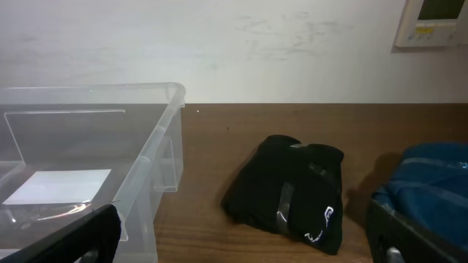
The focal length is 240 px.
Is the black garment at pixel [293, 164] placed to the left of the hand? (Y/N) N
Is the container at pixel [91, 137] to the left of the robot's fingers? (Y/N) Y
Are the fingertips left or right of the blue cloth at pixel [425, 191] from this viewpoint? left
